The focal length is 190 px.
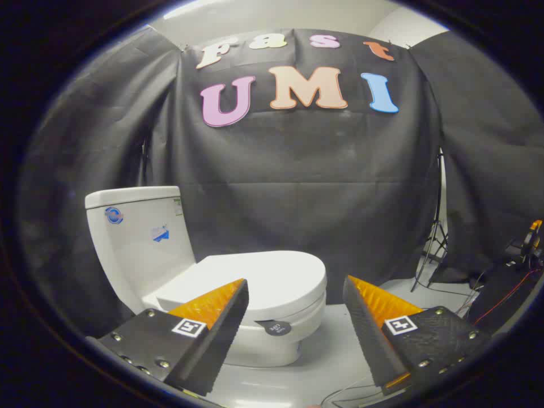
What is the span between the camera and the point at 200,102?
83.6cm

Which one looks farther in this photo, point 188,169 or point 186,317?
point 188,169

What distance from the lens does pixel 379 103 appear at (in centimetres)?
68.7

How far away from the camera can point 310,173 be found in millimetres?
765

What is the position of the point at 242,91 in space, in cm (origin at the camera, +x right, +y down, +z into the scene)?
(-17.5, -66.5, 79.0)

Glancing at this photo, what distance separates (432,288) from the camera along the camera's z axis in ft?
2.270

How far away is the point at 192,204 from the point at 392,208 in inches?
37.43

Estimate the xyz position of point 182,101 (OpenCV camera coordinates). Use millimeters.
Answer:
(-542, -674, 828)

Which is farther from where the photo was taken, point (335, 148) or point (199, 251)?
point (199, 251)

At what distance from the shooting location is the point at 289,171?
77.8 centimetres

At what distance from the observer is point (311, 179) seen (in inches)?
30.08

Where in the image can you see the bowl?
[271, 340]

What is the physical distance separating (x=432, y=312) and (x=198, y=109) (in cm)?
114.9

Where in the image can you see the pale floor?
[327,362]

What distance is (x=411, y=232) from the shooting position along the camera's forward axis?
2.477 ft

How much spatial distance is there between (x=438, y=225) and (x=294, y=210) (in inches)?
40.54

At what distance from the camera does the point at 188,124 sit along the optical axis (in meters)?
0.852

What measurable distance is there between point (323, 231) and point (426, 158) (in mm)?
700

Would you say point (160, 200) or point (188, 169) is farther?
point (188, 169)
